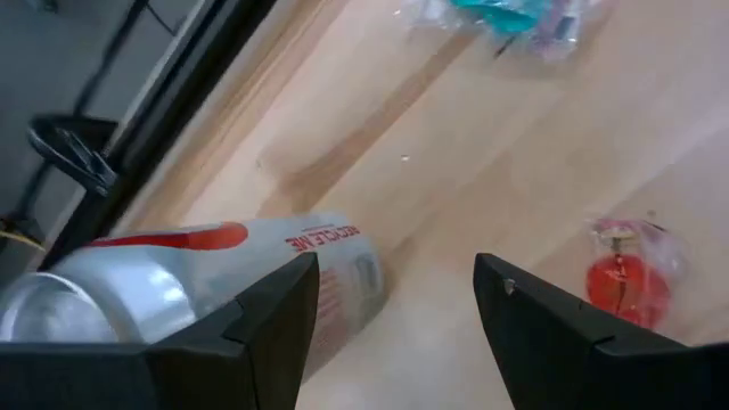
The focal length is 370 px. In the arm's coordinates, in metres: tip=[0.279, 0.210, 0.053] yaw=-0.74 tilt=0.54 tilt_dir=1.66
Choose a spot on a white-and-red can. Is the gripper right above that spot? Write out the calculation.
White-and-red can: pixel (172, 286)
Where the gripper would land: (441, 253)
Offset right in the picture ≈ -0.042 m
Offset up in the picture ≈ 0.001 m
Picture right, in the arm's axes = (cos(yaw), sin(yaw)) = (cos(-0.74), sin(-0.74)) = (0.738, -0.674)
Picture up, in the arm's axes = (-sin(yaw), cos(yaw)) = (0.674, 0.738)
Move = offset right × picture right + offset up × picture up = -0.042 × (0.738, -0.674) + 0.001 × (0.674, 0.738) = (-0.030, 0.029) m
Goal = tip + move = (0.279, 0.210) + (-0.030, 0.029) = (0.249, 0.239) m
Length of the move = √((-0.030)² + 0.029²) = 0.042 m
Lined up (within 0.02 m)? 0.042 ≥ 0.02, so no
